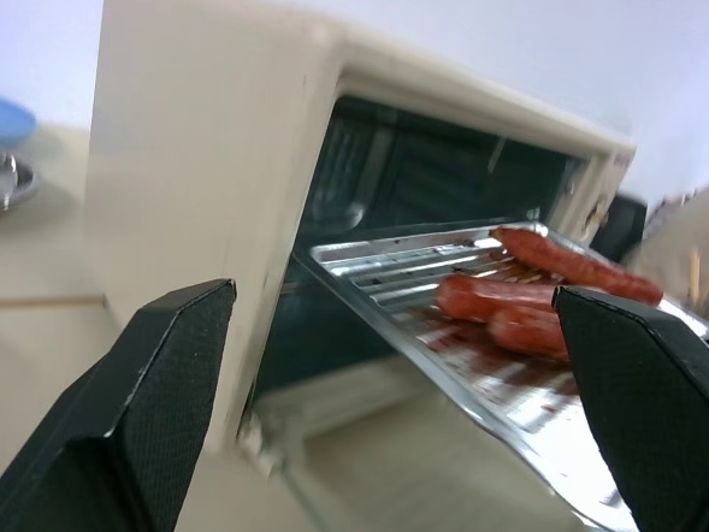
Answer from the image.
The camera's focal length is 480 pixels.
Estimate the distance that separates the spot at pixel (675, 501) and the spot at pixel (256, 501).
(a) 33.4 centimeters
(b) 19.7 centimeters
b
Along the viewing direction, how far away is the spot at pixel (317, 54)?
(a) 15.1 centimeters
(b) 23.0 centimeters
a
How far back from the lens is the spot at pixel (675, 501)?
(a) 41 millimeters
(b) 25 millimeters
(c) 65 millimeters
c
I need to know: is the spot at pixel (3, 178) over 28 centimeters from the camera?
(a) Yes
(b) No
a
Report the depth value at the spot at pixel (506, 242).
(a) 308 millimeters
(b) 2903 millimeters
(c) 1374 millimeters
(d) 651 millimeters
a
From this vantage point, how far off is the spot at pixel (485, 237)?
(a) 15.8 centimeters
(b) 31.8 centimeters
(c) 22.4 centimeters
b
